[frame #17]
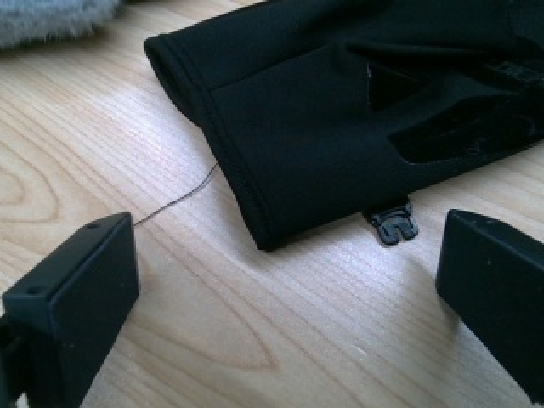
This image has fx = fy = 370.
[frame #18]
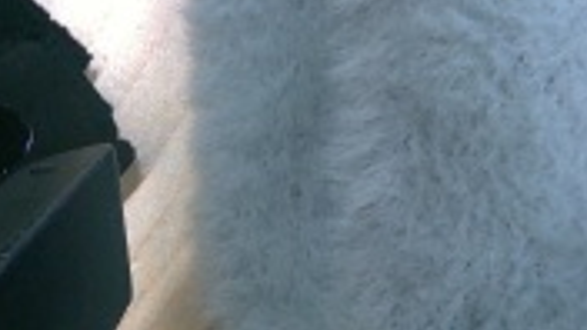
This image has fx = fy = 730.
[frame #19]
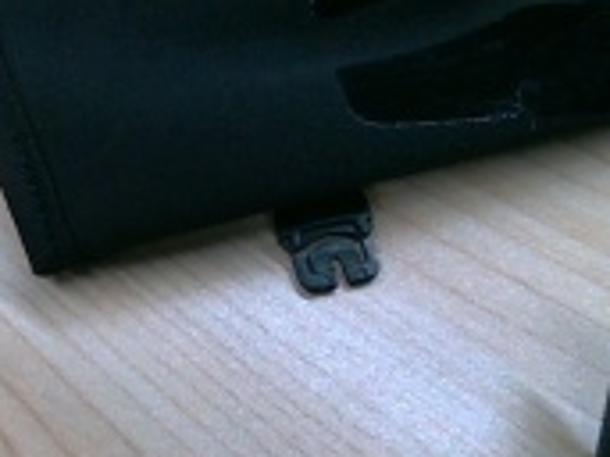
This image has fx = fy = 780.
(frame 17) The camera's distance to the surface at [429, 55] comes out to 12.8 centimeters.
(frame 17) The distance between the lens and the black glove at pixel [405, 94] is 12.4 centimeters.
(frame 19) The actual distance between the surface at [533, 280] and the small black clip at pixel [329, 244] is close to 2.9 centimeters.
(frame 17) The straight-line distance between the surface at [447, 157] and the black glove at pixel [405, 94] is 3.0 centimeters.
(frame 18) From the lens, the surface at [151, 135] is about 12.9 centimeters away.
